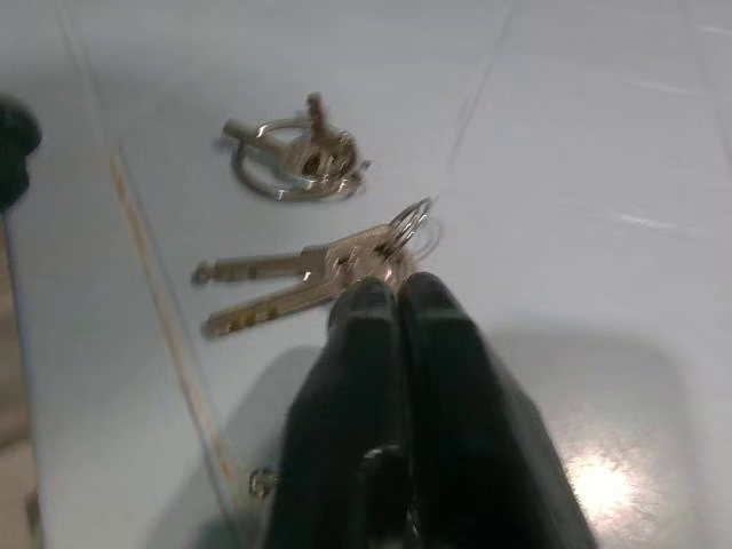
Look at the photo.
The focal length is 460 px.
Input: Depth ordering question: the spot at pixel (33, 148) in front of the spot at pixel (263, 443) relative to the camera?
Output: no
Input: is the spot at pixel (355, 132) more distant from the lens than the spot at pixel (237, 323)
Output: yes
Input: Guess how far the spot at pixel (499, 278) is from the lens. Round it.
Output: 13 centimetres
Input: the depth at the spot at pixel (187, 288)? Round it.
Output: 12 centimetres
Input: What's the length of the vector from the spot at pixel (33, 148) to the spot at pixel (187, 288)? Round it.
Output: 8 centimetres
